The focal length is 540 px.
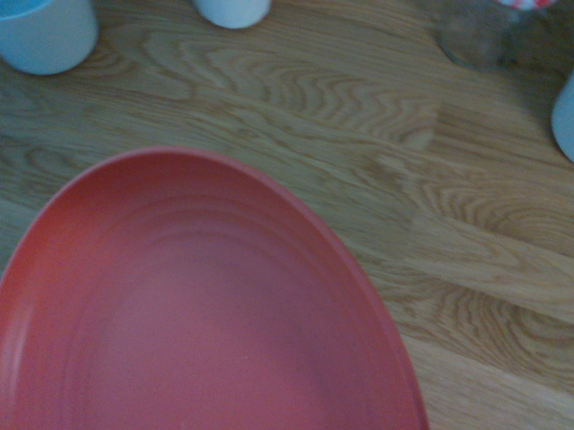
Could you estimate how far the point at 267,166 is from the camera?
436 millimetres

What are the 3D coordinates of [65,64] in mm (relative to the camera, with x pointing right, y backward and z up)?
(-184, -455, 121)

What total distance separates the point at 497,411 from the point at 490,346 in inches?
1.72

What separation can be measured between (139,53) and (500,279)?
0.346m

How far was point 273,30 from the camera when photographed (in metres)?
0.482

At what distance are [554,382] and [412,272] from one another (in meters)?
0.122

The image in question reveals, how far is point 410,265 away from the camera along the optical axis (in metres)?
0.408

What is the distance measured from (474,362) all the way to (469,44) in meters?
0.257

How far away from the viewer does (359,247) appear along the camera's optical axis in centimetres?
41.2

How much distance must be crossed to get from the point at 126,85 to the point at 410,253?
27.1cm

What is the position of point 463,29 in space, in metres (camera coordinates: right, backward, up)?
(0.145, -0.454, 0.150)

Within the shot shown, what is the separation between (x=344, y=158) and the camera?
43.9 cm

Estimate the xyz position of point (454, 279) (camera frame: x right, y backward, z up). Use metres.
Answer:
(0.123, -0.404, -0.051)

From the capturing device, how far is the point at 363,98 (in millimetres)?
460

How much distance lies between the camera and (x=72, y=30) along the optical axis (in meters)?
0.434

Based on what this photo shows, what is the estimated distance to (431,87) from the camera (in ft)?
1.526

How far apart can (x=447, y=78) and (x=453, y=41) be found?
3.1 cm

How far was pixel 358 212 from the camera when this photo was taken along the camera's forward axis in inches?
16.60
